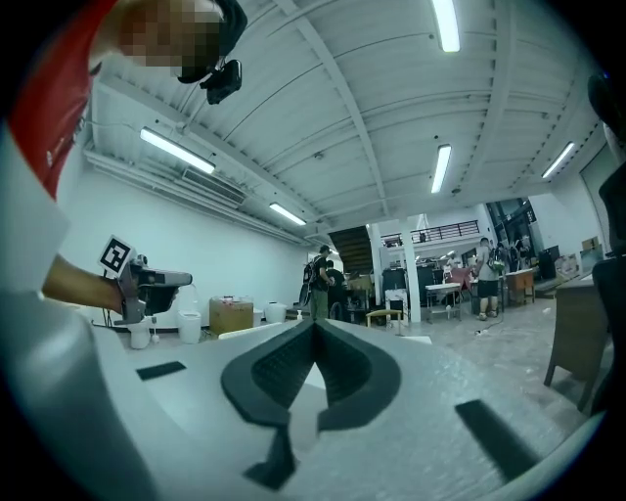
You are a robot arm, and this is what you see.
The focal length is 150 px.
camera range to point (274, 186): 253.1 cm.
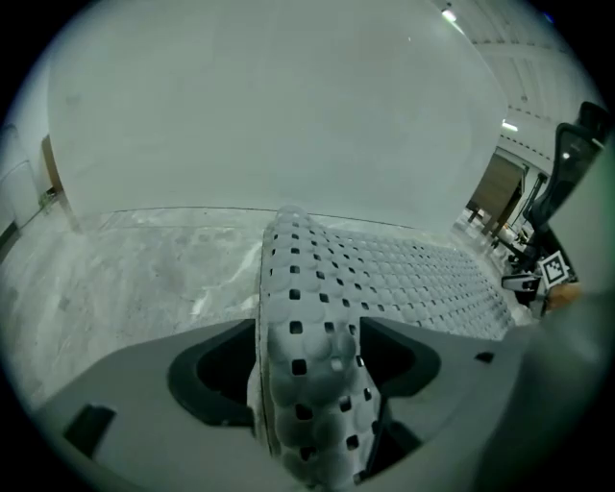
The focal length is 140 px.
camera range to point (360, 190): 32.5 cm.
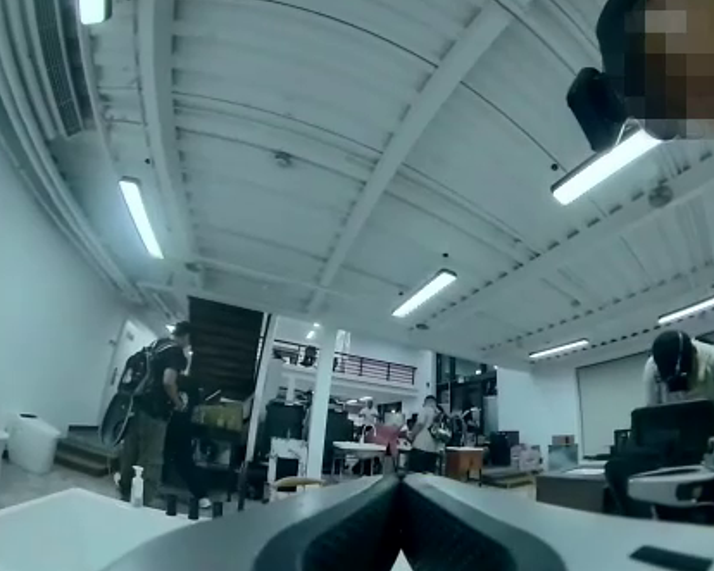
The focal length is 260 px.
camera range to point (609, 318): 285.3 cm.
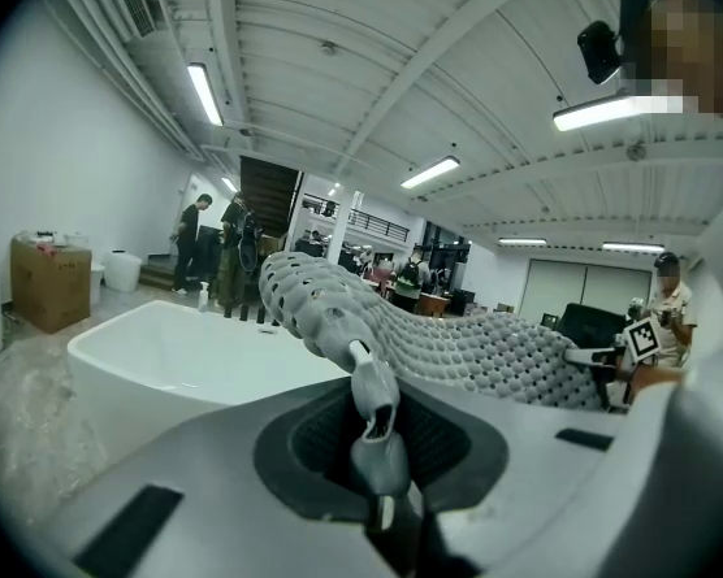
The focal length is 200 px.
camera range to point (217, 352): 71.0 cm.
